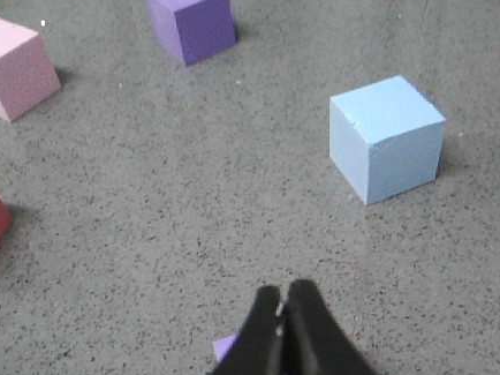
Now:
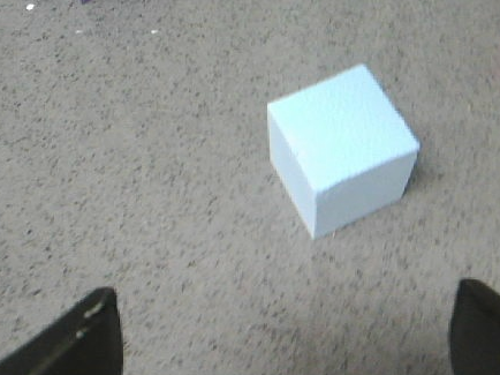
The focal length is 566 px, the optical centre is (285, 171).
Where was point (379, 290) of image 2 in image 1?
[421, 237]
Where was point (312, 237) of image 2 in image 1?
[365, 203]
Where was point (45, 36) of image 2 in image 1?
[158, 85]
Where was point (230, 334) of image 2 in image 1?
[303, 265]
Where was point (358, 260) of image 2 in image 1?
[403, 218]
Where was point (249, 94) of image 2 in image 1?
[312, 117]
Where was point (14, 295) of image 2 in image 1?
[135, 240]
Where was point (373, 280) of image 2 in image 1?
[416, 232]
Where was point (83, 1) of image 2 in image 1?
[187, 64]
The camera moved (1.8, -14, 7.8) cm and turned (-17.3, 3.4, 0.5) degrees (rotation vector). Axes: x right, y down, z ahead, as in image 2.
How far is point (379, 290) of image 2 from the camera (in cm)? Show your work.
In image 1: (421, 237)
Lens distortion: small
With the camera's turn undone = (421, 237) rotated by (17.3, -3.4, -0.5) degrees = (387, 64)
Parallax in y = 64 - 290 = -226 px
Pixels from centre = 64 - 171 = -107 px
Depth = (focal length · move down - pixels from centre · move ahead) / parallax = (566 · (-14) - (-107) · 7.8) / (-226) = (-7924 - (-834.6)) / (-226) = -7089.4 / (-226) = 31.4 cm
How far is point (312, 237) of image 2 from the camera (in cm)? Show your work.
In image 1: (365, 203)
Lens distortion: small
With the camera's turn undone = (365, 203) rotated by (17.3, -3.4, -0.5) degrees = (332, 29)
Parallax in y = 29 - 237 = -208 px
Pixels from centre = 29 - 171 = -142 px
Depth = (focal length · move down - pixels from centre · move ahead) / parallax = (566 · (-14) - (-142) · 7.8) / (-208) = (-7924 - (-1107.6)) / (-208) = -6816.4 / (-208) = 32.8 cm
